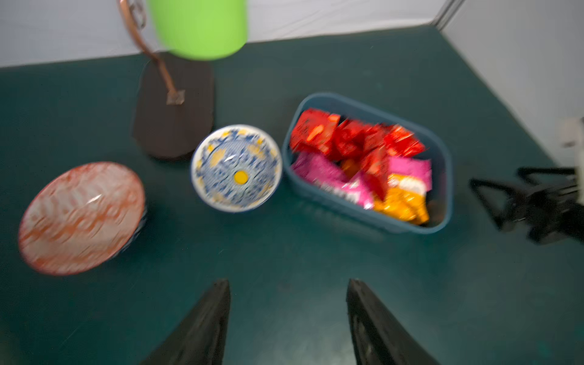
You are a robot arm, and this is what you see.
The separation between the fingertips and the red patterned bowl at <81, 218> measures three hundred ten millimetres.
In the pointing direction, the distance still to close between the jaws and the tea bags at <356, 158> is two hundred forty-one millimetres.
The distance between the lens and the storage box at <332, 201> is two hundred eighty-five millimetres.
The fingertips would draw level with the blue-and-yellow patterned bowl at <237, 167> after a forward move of two hundred twenty-five millimetres.
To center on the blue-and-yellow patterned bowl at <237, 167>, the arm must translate left.
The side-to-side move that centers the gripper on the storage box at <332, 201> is fifty-nine millimetres right.
